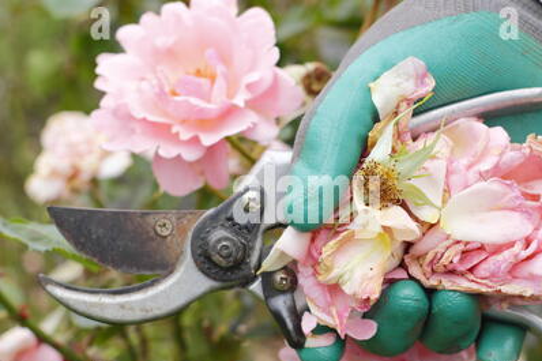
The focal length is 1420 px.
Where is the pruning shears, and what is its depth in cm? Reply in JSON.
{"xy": [232, 243], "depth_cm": 53.8}
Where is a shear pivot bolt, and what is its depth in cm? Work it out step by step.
Pixel: (225, 249)
Endpoints: (210, 236), (240, 262)
Apparent size = √((240 - 210)² + (262 - 236)²) = 40 px
Actual size ≈ 1.5 cm
Depth = focal length · actual size / apparent size = 1420 · 1.5 / 40 = 53.2 cm
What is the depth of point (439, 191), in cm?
52.6
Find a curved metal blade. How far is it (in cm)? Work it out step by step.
Pixel: (136, 296)
Endpoints: (60, 303), (222, 285)
Apparent size = √((222 - 60)² + (303 - 285)²) = 163 px
Actual size ≈ 6.2 cm
Depth = focal length · actual size / apparent size = 1420 · 6.2 / 163 = 54.0 cm
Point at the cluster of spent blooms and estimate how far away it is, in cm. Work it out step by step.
Pixel: (71, 158)
Endpoints: (26, 192), (102, 135)
Apparent size = √((102 - 26)² + (192 - 135)²) = 95 px
Actual size ≈ 5.1 cm
Depth = focal length · actual size / apparent size = 1420 · 5.1 / 95 = 76.2 cm
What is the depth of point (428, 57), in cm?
55.4
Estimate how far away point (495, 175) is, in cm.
53.2
